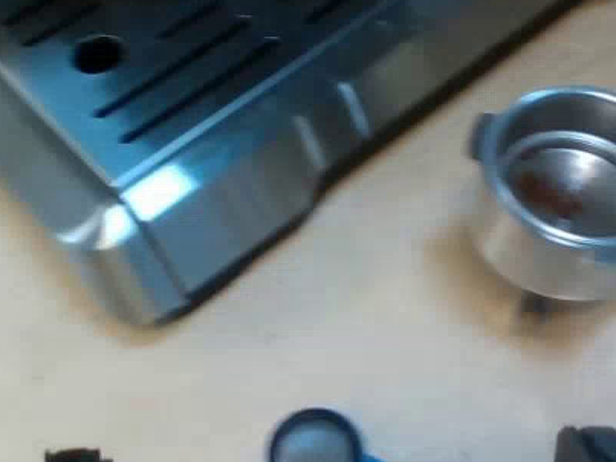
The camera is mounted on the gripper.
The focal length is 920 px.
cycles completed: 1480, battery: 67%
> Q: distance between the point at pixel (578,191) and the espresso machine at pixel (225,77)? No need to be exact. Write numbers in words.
Twelve centimetres
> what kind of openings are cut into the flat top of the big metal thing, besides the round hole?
long narrow slots
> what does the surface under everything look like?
a pale, light tan tabletop
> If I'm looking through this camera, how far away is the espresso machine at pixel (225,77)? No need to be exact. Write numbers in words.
Thirty-two centimetres
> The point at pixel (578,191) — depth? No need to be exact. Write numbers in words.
Twenty-nine centimetres
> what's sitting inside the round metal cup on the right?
there's a reddish-brown residue in the bottom of the metal cup.
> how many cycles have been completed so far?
1480 cycles have been completed.
